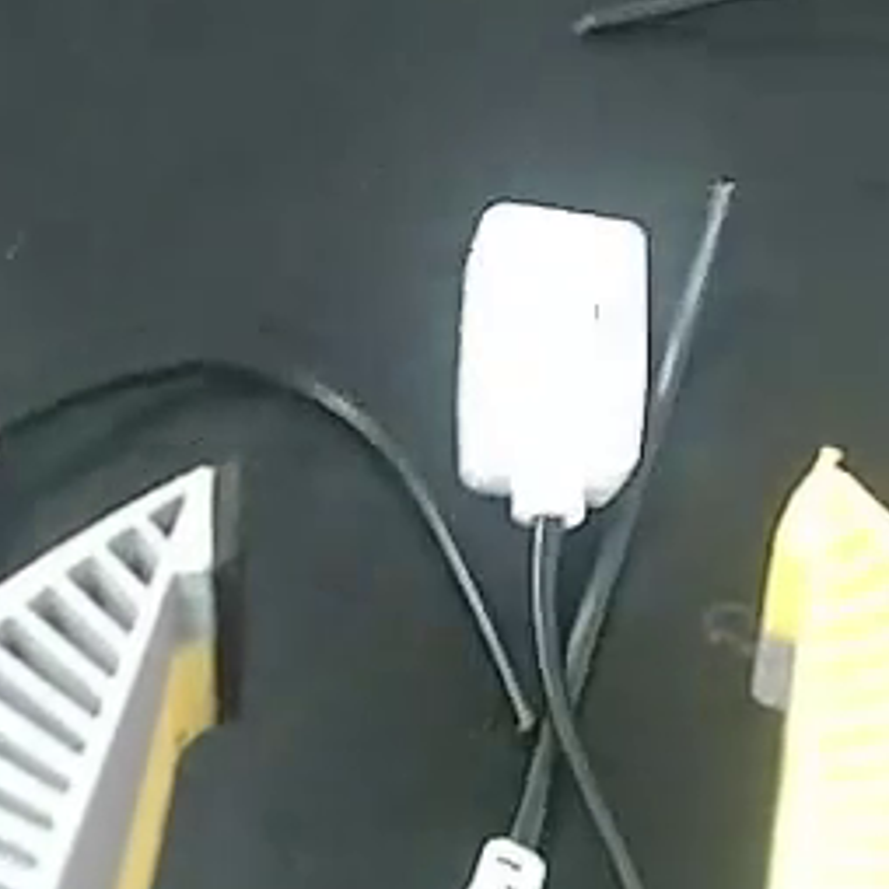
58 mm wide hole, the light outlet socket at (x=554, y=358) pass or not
Yes.
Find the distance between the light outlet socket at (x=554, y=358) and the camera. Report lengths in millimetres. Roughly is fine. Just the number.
272
